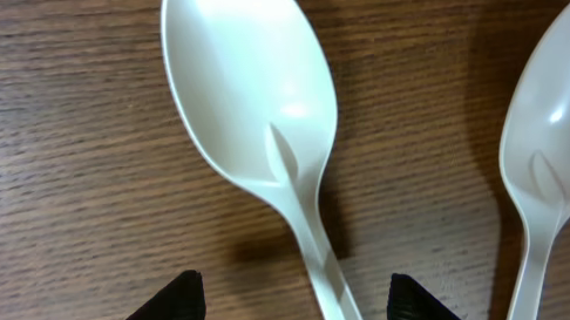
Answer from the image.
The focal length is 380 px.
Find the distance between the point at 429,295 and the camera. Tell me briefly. Looks like 7.7 cm.
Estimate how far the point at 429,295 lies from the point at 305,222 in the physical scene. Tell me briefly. Close to 3.7 cm.
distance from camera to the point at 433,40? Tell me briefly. Looks like 10.4 cm.
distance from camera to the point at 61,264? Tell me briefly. Somewhere near 10.6 cm.
